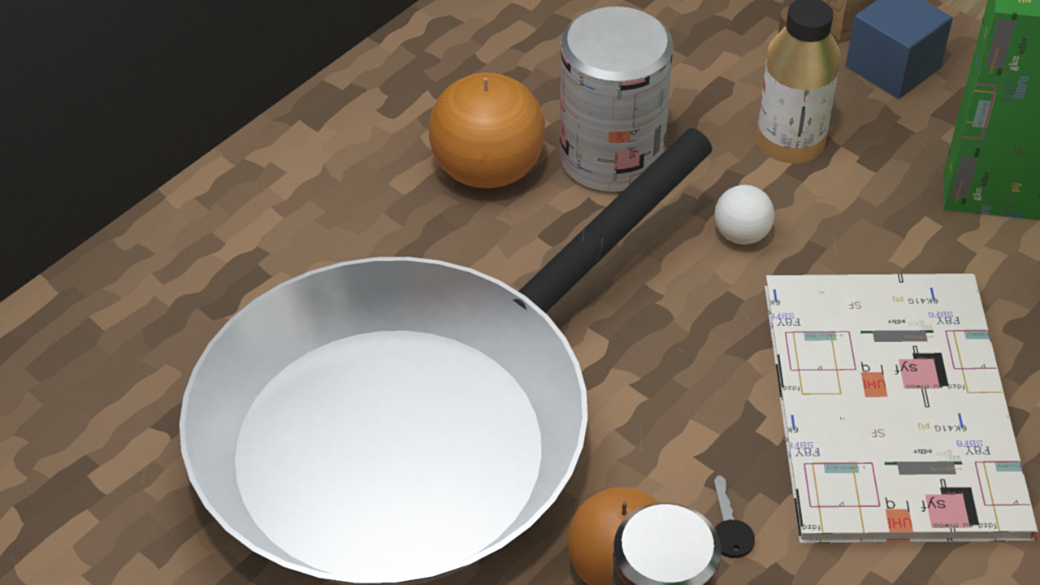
Question: What's the 3D distance the book seen at <894, 411> to the bottle seen at <799, 84>?
Answer: ~24.0 cm.

Question: Let me know the depth of the book seen at <894, 411>.
Answer: ~104.2 cm.

Question: Could you estimate how far the key seen at <731, 526> is from the camera?
Answer: ~99.6 cm.

Question: what is distance of the pan seen at <400, 405> to the camera
Answer: ~105.5 cm.

Question: Quick check: how far is the key seen at <731, 526> from the pan seen at <400, 405>?
Answer: ~21.8 cm.

Question: Which has the larger distance to the camera, the spot at <19, 452> or the spot at <639, 6>?
Answer: The spot at <639, 6>.

Question: Which of the two, the spot at <951, 4> or the bottle seen at <799, 84>, is further from the camera?
Answer: The spot at <951, 4>.

Question: Quick one: depth of the spot at <954, 425>?
Answer: ~103.5 cm.

